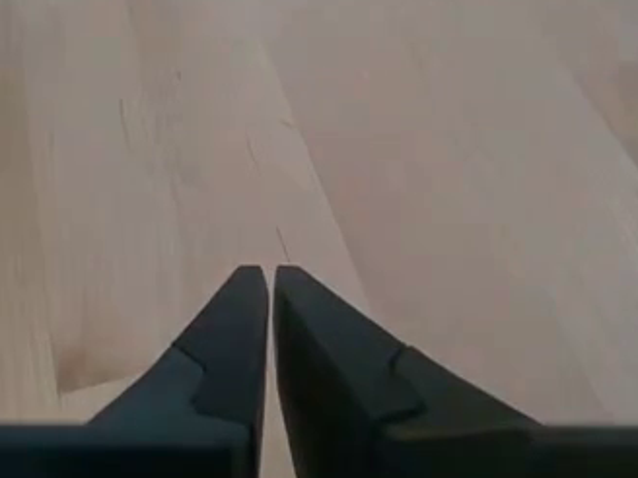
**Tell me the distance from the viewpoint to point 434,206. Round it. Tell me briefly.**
21 centimeters from the camera.

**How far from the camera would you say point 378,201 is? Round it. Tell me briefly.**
Around 21 centimeters.

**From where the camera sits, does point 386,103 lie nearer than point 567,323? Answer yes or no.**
no

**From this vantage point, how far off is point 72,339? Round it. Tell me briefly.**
Looks like 19 centimeters.

